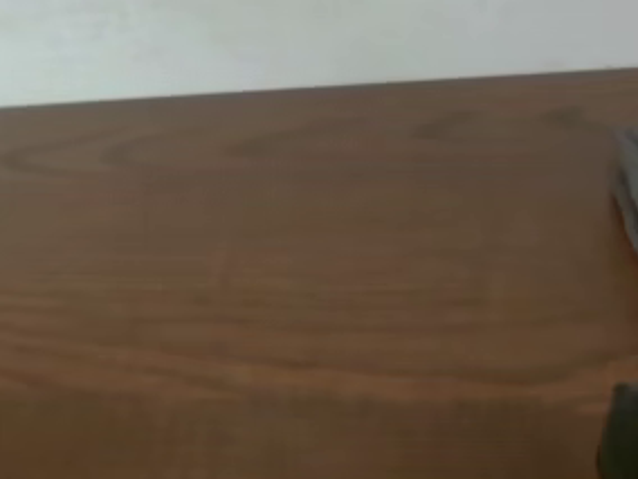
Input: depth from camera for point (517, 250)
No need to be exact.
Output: 41 centimetres
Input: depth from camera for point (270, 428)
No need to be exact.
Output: 32 centimetres
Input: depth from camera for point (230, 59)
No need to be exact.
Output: 59 centimetres
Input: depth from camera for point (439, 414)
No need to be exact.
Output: 32 centimetres
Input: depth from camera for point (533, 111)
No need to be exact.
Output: 53 centimetres
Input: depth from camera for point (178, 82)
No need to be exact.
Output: 60 centimetres
